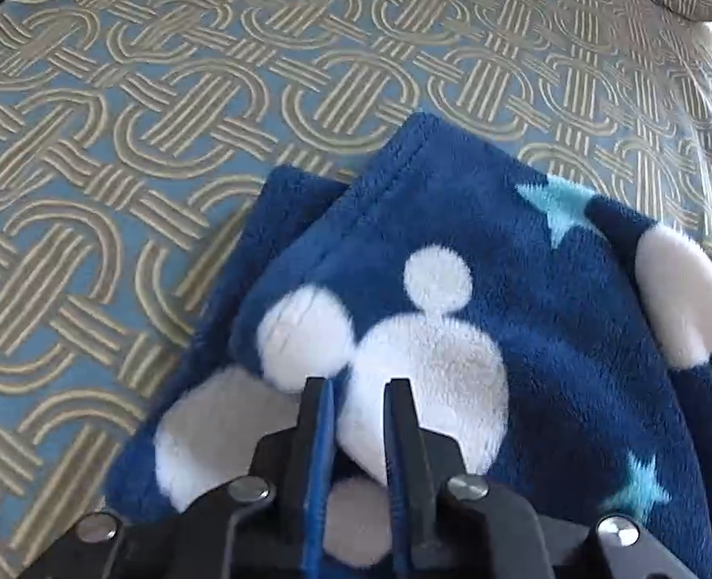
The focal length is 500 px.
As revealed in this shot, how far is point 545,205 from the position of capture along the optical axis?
0.200 metres

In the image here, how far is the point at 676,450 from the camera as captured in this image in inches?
5.66

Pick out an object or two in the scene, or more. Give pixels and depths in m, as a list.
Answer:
- patterned bed cover (18, 148): 0.192 m
- navy fleece pants (540, 342): 0.163 m

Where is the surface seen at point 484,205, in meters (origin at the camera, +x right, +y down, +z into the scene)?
(0.051, -0.033, 0.192)

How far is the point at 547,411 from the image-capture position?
0.147 metres

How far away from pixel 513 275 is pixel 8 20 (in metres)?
0.332

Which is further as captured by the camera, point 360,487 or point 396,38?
point 396,38

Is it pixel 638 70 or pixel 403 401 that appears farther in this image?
pixel 638 70

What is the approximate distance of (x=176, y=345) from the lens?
170 millimetres

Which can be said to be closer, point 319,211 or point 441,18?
point 319,211

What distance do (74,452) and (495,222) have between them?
0.584 feet

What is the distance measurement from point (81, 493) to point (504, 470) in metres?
0.139

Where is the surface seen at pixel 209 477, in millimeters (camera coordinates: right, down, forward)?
(-40, 52, 124)

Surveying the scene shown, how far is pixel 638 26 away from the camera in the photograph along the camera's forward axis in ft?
1.327

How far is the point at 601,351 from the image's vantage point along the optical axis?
166mm

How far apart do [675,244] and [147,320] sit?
217 mm

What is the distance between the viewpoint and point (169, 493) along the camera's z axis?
120mm

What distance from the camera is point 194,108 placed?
225 millimetres
